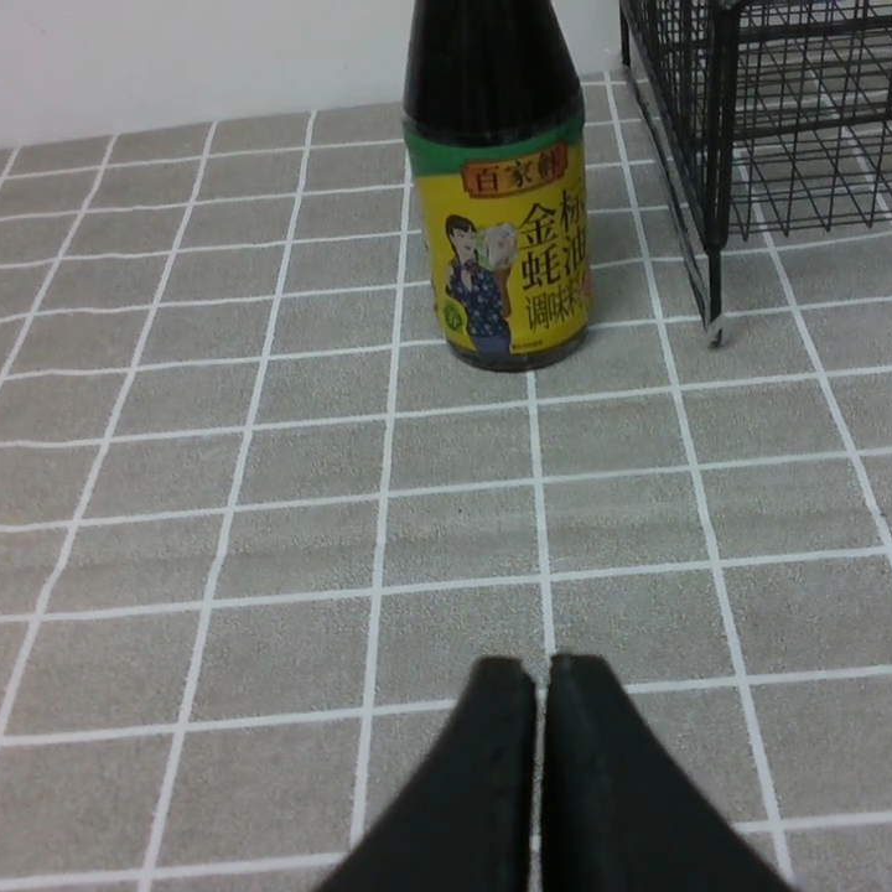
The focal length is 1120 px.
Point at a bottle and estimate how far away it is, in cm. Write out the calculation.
Position in the image: (503, 212)
Opposite edges: (414, 187), (584, 180)
Size in the image = √((584 - 414)² + (187 - 180)²) = 170 px
Actual size ≈ 5.4 cm
Distance from the camera = focal length · actual size / size in the image = 1120 · 5.4 / 170 = 35.6 cm
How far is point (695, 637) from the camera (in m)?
0.30
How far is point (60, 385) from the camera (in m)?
0.41
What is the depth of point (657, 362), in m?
0.39
